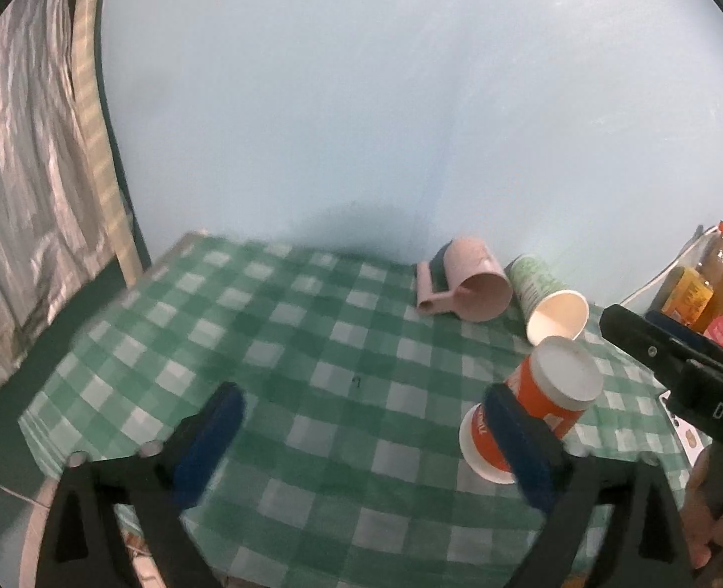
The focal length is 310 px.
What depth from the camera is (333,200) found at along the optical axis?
397 mm

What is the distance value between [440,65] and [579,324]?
1.162 feet

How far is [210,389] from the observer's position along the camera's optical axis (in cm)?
24.0

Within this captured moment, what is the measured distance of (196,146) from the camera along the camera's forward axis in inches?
14.18

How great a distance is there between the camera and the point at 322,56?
11.08 inches

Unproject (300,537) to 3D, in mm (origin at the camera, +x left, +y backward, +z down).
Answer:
(42, -159, 166)

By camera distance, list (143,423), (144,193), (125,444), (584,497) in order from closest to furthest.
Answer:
(584,497)
(125,444)
(143,423)
(144,193)

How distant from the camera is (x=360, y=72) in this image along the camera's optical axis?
291mm

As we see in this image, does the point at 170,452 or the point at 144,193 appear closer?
the point at 170,452

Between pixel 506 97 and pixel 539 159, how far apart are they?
91 mm

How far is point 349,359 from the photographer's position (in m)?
0.29

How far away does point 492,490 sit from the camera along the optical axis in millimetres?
197

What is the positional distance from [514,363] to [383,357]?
0.15 metres

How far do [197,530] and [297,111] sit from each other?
43.3 cm

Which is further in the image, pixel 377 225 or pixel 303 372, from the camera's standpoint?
pixel 377 225

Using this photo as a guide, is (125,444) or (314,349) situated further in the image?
(314,349)

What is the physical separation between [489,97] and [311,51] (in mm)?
218

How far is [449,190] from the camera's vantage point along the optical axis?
0.37 m

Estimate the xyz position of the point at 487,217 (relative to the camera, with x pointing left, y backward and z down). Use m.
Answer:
(-0.170, -0.385, -0.105)

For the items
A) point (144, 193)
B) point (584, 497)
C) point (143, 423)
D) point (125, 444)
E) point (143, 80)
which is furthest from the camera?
point (144, 193)

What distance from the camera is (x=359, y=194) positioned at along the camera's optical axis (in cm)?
39.0

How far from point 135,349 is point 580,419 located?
480mm

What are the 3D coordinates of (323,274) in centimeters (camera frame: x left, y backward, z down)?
(4.8, -39.0, -2.5)
